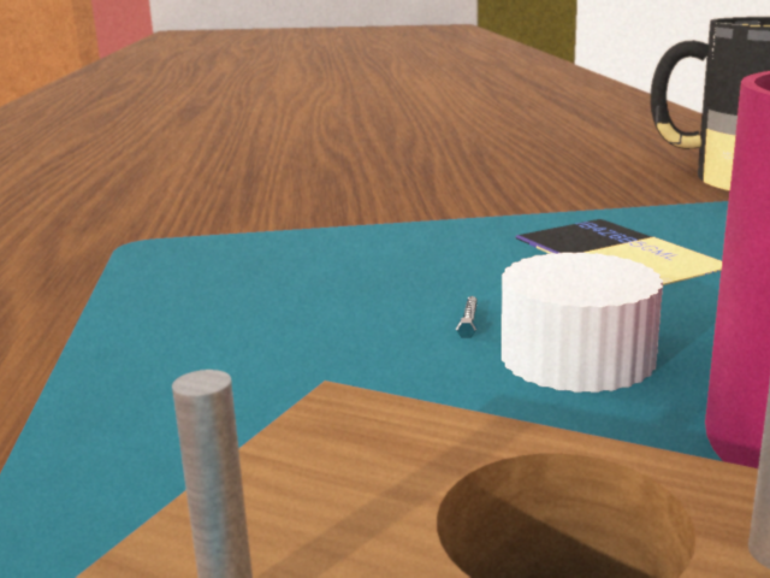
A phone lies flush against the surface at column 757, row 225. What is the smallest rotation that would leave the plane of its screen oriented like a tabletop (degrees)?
Roughly 90°.
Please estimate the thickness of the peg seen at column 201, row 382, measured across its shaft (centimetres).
Roughly 0.7 cm.
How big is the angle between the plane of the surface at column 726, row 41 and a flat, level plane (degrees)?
Roughly 90°.
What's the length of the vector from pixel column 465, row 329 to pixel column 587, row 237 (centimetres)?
Roughly 12.8 cm.
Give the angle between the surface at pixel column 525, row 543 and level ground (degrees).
Roughly 90°.
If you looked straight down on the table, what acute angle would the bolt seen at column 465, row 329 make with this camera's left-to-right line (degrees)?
Roughly 80°.
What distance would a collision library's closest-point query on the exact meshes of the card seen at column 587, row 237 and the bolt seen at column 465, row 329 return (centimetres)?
Roughly 6.3 cm.
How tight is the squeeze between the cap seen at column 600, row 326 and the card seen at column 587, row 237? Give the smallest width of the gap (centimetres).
Roughly 4.3 cm.
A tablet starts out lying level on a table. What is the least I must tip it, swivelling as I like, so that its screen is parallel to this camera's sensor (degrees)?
Roughly 69°.
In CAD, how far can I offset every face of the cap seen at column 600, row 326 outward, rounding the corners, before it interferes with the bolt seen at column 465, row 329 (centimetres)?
Roughly 1.2 cm.
